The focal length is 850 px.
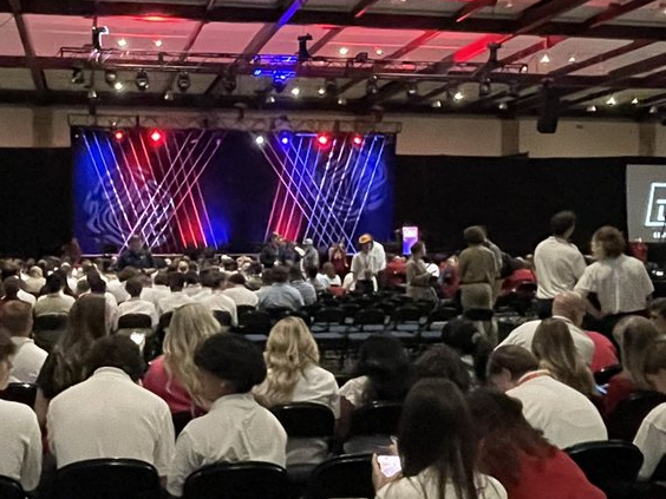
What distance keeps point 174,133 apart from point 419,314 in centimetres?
1088

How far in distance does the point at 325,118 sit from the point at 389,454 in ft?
58.1

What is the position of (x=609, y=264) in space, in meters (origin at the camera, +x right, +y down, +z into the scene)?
(2.31, 0.13, 7.50)

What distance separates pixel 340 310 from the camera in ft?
32.7

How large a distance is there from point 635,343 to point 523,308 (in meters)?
6.14

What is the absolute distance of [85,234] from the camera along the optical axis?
1865 centimetres

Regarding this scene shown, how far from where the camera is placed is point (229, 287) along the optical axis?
392 inches

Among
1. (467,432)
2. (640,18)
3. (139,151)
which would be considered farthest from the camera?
(139,151)

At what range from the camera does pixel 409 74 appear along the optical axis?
52.3 feet

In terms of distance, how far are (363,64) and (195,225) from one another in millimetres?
6037

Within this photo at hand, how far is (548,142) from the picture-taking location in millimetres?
22431

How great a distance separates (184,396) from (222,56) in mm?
11551

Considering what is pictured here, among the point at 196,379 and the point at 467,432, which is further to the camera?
the point at 196,379

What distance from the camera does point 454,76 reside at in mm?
16190

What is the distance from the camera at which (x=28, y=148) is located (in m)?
18.6

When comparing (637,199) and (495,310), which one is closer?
(495,310)

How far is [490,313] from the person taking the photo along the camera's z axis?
31.4ft

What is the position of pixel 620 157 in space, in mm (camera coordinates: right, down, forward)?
(7109, -2306, 22241)

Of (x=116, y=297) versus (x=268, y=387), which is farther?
(x=116, y=297)

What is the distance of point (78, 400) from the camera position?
127 inches

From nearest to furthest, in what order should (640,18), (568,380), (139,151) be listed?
1. (568,380)
2. (640,18)
3. (139,151)

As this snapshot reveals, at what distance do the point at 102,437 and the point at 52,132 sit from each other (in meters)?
17.3

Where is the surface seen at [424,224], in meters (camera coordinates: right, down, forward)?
(2.18, -0.61, 21.15)
